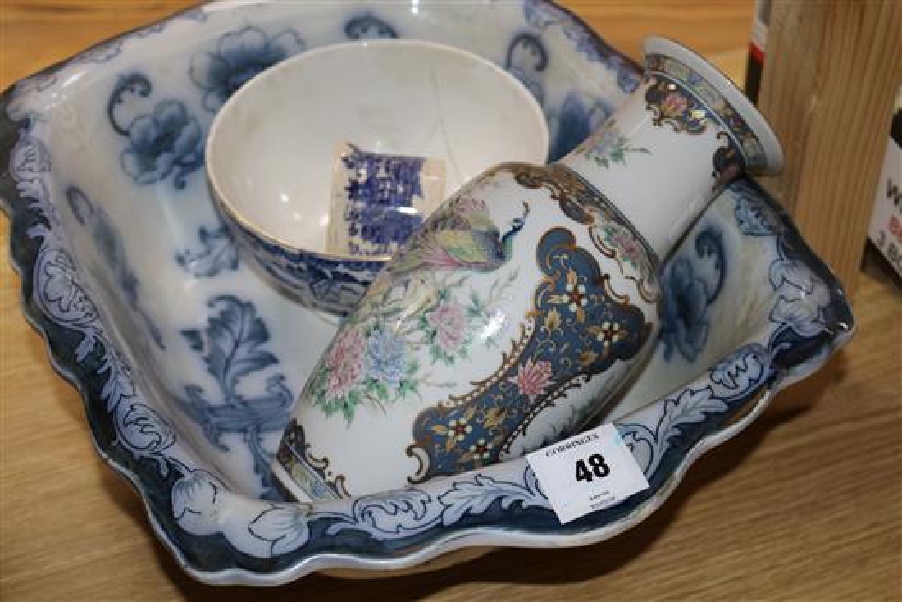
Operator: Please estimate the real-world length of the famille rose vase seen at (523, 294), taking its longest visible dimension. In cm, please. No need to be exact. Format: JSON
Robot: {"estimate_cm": 24}
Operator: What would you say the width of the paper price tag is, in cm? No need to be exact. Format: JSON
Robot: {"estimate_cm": 4}
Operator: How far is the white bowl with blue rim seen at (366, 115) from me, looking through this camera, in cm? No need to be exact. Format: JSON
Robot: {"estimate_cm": 98}
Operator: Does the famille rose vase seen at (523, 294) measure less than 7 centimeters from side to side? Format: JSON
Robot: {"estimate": false}
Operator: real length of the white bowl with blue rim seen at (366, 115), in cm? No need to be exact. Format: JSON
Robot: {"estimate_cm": 16}
